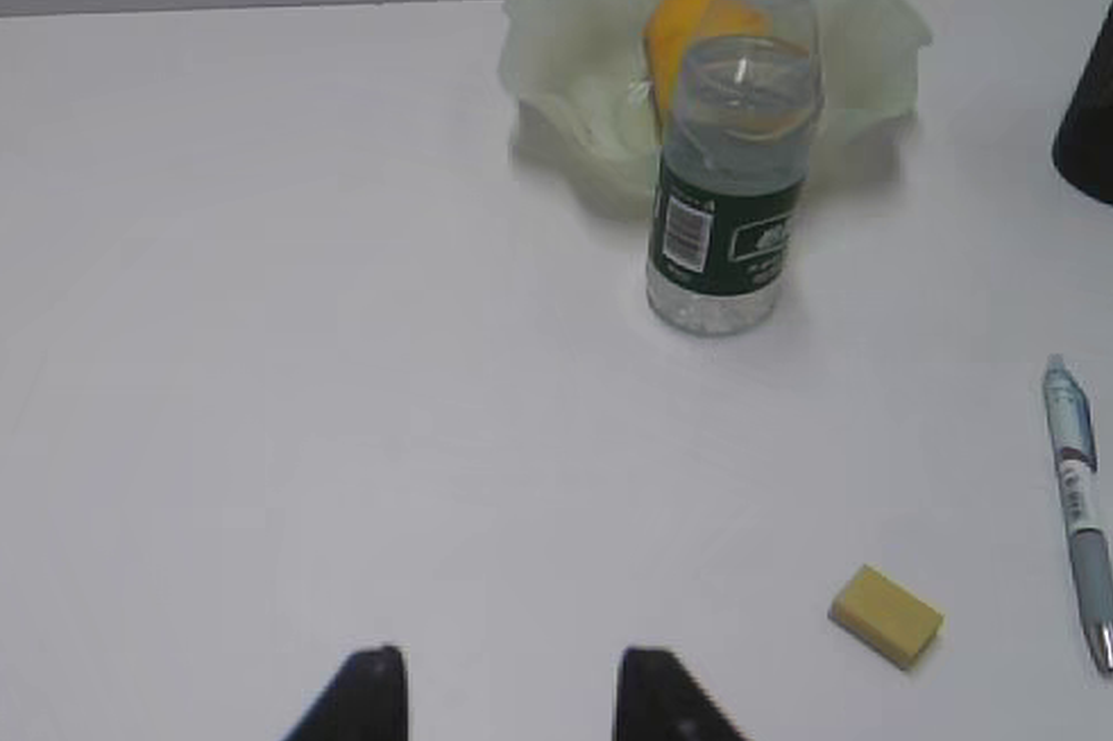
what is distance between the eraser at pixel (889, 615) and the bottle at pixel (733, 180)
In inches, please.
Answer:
6.7
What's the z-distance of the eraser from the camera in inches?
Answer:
15.2
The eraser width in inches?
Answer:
0.9
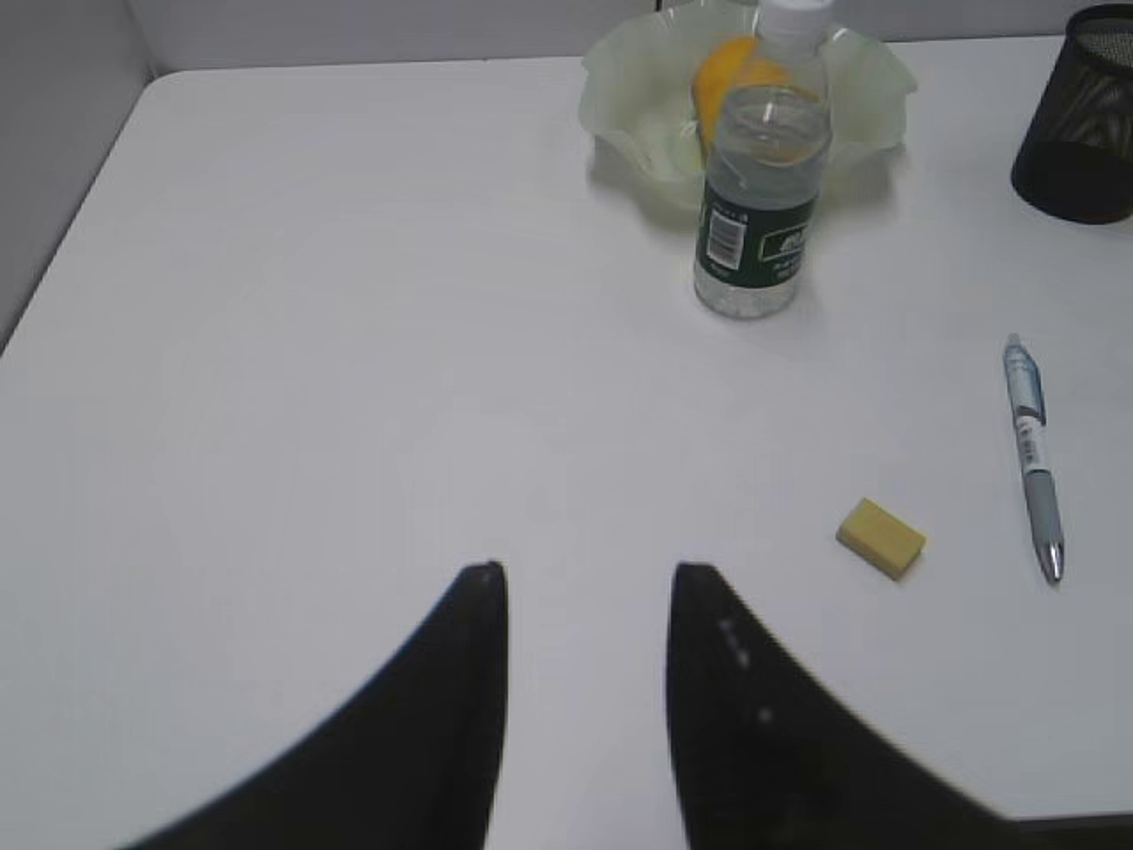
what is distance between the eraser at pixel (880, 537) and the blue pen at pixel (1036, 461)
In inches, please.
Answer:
3.6
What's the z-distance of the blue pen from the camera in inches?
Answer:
16.2
